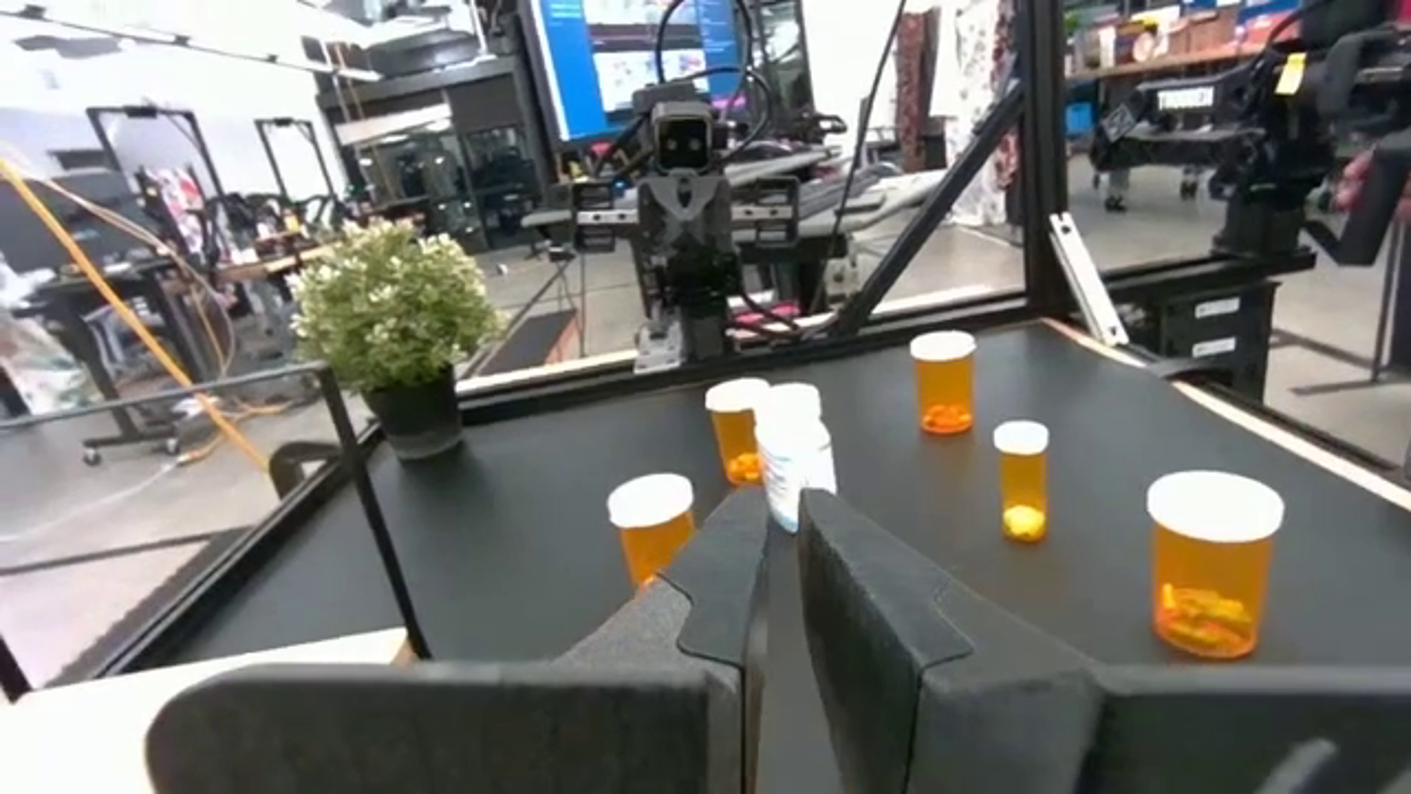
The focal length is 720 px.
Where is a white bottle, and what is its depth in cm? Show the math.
Pixel: (796, 442)
Edges: (764, 477), (832, 468)
Apparent size = sqrt((832 - 764)**2 + (477 - 468)**2) = 69 px
Real size ~ 4.2 cm
Distance = focal length * real size / apparent size = 720 * 4.2 / 69 = 43.8 cm
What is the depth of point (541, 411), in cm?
75.9
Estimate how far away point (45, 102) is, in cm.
421.2
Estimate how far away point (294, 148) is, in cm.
491.3
